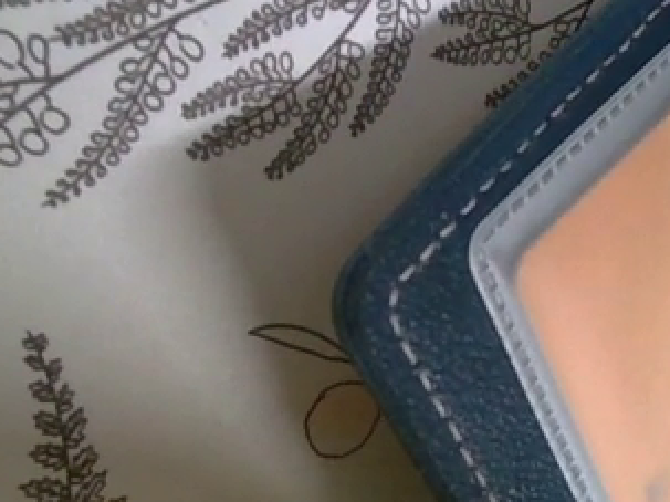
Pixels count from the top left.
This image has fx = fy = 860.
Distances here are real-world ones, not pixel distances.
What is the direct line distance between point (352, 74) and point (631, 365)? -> ~0.039 metres
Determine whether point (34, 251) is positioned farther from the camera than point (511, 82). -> no
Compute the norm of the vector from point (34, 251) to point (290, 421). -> ~0.028 metres
